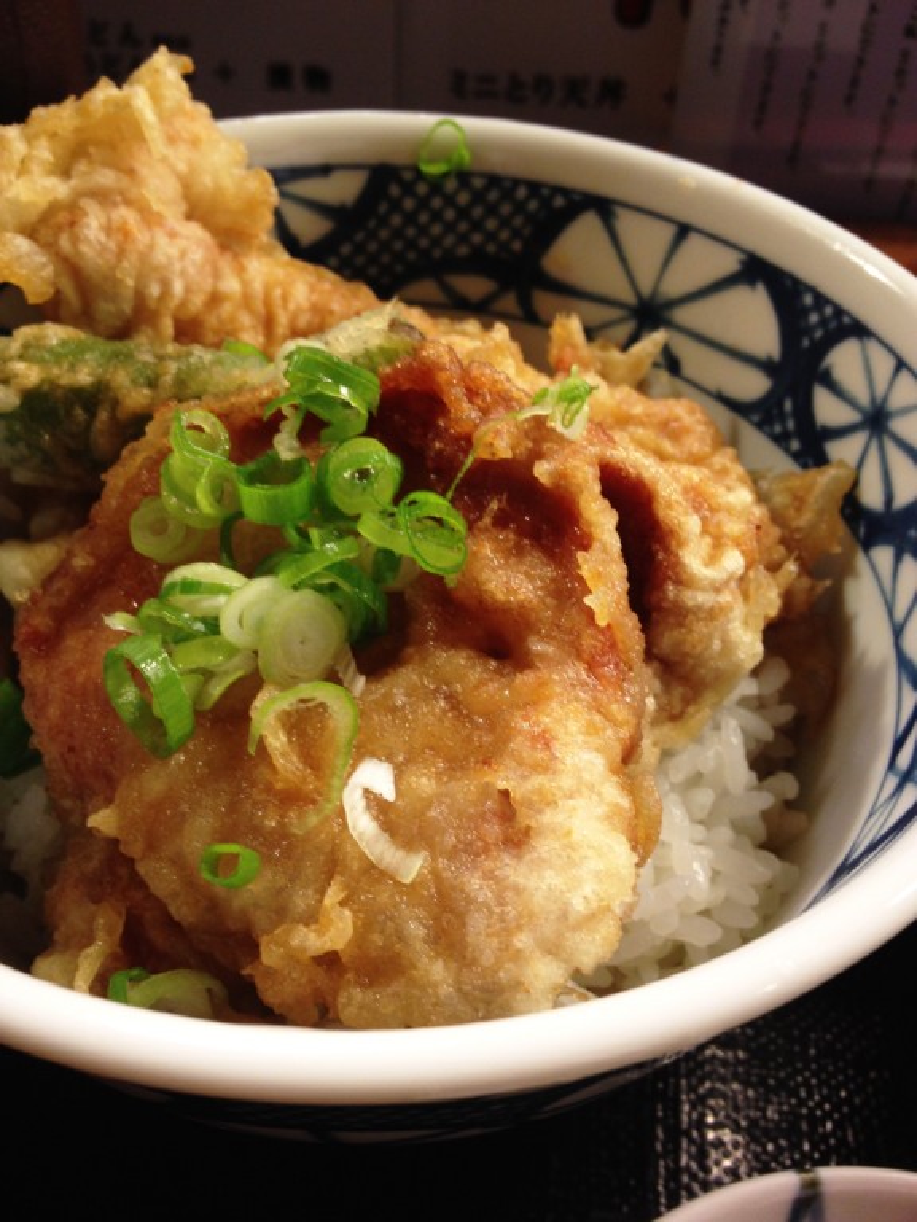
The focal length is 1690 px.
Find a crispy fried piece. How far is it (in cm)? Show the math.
Location: (429, 702)
Edge pixels: (37, 969), (624, 592)
Size in the image = sqrt((624 - 37)**2 + (969 - 592)**2) = 698 px
Actual size ~ 8.2 cm
Distance = focal length * actual size / size in the image = 1690 * 8.2 / 698 = 19.9 cm
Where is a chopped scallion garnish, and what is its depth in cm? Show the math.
Location: (169, 992)
Edge pixels: (109, 984), (225, 998)
Size in the image = sqrt((225 - 109)**2 + (998 - 984)**2) = 117 px
Actual size ~ 1.4 cm
Distance = focal length * actual size / size in the image = 1690 * 1.4 / 117 = 20.2 cm
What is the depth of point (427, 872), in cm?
18.5
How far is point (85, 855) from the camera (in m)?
0.214
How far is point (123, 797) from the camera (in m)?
0.199
